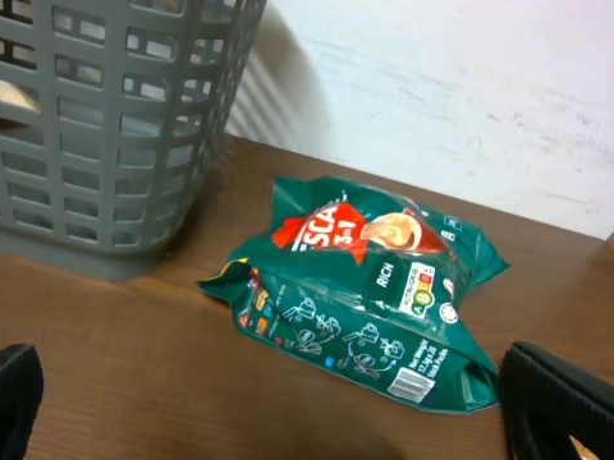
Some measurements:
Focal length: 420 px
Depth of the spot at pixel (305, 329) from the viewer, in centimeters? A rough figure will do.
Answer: 29
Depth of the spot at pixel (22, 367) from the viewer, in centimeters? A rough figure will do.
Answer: 8
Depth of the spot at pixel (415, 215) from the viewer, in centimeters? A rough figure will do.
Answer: 37
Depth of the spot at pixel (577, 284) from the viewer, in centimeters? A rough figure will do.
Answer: 55
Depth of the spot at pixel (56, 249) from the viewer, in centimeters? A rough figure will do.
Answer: 29
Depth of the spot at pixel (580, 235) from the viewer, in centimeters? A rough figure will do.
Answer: 70
